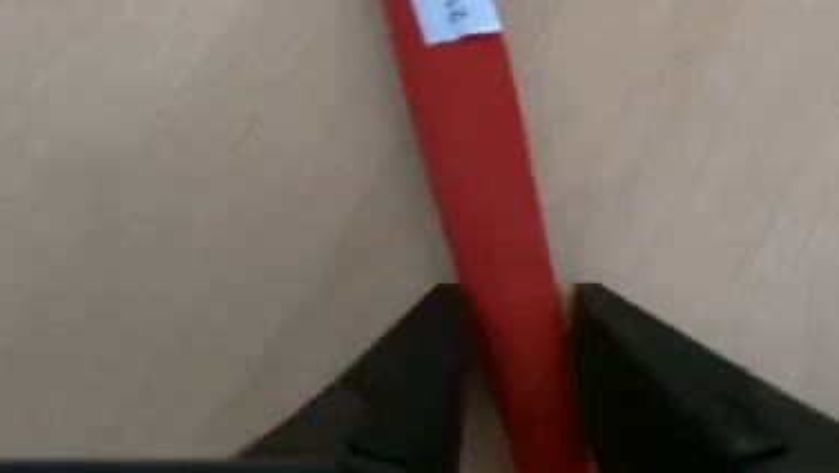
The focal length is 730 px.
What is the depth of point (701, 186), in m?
0.111
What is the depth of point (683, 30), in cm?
11.5
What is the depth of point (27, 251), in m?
0.104
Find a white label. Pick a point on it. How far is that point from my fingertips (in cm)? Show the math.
Where the fingertips would meet: at (514, 315), depth ≈ 10.9 cm
White label: at (454, 7), depth ≈ 9.6 cm
Ahead = object depth − fingertip depth = 9.6 − 10.9 = -1.3 cm
Right of the fingertips ≈ -0.9 cm
Down from the fingertips ≈ -4.3 cm
Distance = √(ahead² + right² + down²) = √((-1.3)² + (-0.9)² + (-4.3)²) = 4.6 cm
